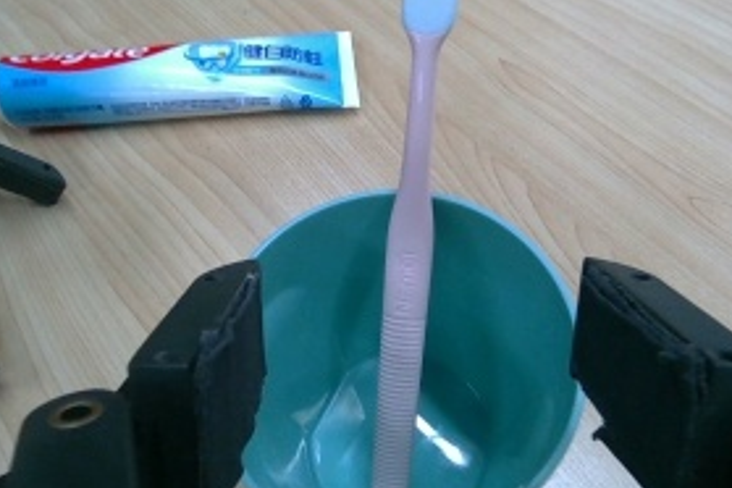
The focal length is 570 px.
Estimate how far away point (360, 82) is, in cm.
31.7
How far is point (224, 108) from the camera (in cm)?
30.0
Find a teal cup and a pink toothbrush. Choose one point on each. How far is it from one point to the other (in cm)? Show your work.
Teal cup: at (499, 297), depth ≈ 16.3 cm
Pink toothbrush: at (402, 308), depth ≈ 15.2 cm
Difference in the image plane ≈ 2.8 cm
Depth difference = 16.3 - 15.2 = 1.1 cm
Distance = sqrt(difference in the image plane^2 + depth difference^2) = sqrt(2.8^2 + 1.1^2) = 3.0 cm
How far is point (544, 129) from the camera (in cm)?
29.1
